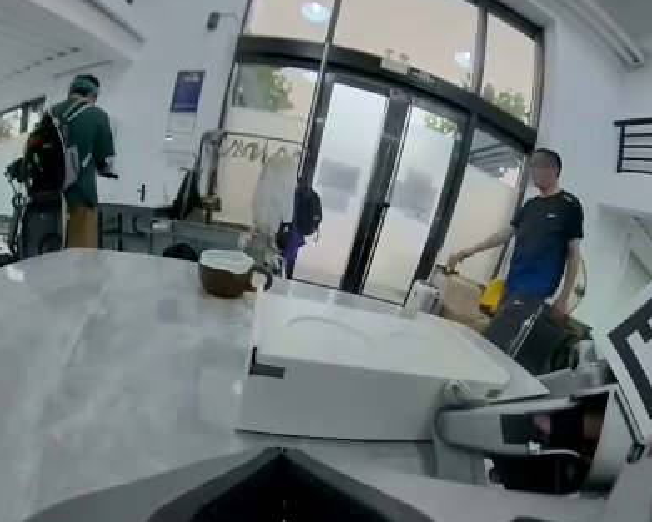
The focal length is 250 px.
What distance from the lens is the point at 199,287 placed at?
0.42 meters

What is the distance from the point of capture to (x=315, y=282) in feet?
9.55

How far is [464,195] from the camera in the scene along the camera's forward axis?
285.0 cm

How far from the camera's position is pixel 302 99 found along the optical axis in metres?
2.56

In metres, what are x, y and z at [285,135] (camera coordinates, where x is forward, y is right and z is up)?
(2.613, -0.377, 1.317)

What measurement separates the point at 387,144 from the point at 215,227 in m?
1.93

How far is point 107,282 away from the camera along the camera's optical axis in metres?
0.35

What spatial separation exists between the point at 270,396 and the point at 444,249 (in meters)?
3.12

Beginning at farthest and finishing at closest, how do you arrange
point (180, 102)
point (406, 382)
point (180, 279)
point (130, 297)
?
point (180, 102), point (180, 279), point (130, 297), point (406, 382)

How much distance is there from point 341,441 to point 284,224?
2.24 metres

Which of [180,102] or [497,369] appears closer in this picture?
[497,369]

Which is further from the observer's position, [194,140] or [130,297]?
[194,140]

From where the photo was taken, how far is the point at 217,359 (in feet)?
0.78

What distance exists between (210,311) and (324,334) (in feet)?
0.72

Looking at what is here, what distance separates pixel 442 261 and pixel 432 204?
2.136 ft

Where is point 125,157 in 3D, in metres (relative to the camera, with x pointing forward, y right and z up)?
(2.151, -1.974, 1.200)

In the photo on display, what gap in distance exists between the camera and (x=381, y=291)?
2967 mm

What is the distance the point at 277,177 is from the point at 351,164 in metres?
0.81

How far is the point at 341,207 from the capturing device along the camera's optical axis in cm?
278.0

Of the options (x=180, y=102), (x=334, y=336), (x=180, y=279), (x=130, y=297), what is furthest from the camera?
(x=180, y=102)

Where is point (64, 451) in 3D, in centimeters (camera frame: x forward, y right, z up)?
(7.8, -16.7, -11.3)

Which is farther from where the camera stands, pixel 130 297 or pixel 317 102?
pixel 317 102

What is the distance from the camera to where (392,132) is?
2677 mm
